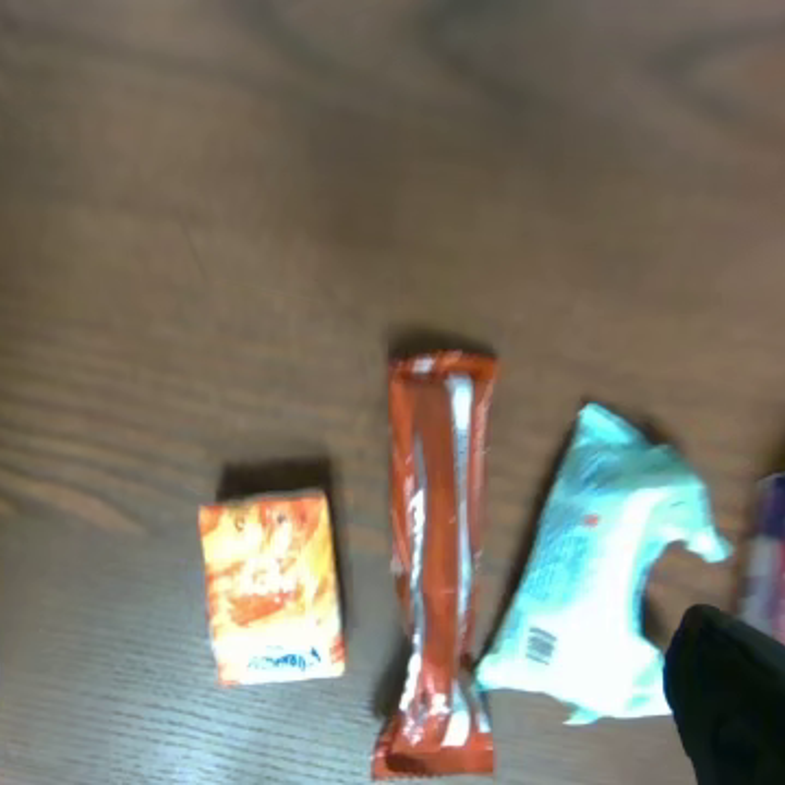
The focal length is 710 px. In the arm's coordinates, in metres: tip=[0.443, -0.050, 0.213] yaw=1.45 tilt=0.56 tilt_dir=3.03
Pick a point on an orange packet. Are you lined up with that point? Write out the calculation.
Orange packet: pixel (267, 533)
Where the gripper would land: (324, 526)
Gap right in the picture ≈ -0.024 m
Gap up in the picture ≈ -0.003 m
Picture right, in the arm's axes = (cos(yaw), sin(yaw)) = (cos(1.45), sin(1.45)) = (0.121, 0.993)
Picture up, in the arm's axes = (-sin(yaw), cos(yaw)) = (-0.993, 0.121)
Move = gap right * picture right + gap up * picture up = -0.024 * (0.121, 0.993) + (-0.003) * (-0.993, 0.121) = (0.000, -0.024) m
Goal = tip + move = (0.443, -0.050) + (0.000, -0.024) = (0.443, -0.074) m
Length of the move = sqrt(0.000^2 + (-0.024)^2) = 0.024 m
Lined up (within 0.02 m)? 0.024 >= 0.02, so no
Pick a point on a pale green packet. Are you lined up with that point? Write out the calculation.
Pale green packet: pixel (572, 653)
Where the gripper would land: (324, 526)
Gap right in the picture ≈ 0.095 m
Gap up in the picture ≈ -0.048 m
Picture right, in the arm's axes = (cos(yaw), sin(yaw)) = (cos(1.45), sin(1.45)) = (0.121, 0.993)
Picture up, in the arm's axes = (-sin(yaw), cos(yaw)) = (-0.993, 0.121)
Move = gap right * picture right + gap up * picture up = 0.095 * (0.121, 0.993) + (-0.048) * (-0.993, 0.121) = (0.059, 0.089) m
Goal = tip + move = (0.443, -0.050) + (0.059, 0.089) = (0.502, 0.039) m
Length of the move = sqrt(0.059^2 + 0.089^2) = 0.107 m
Lined up (within 0.02 m)? 0.107 >= 0.02, so no
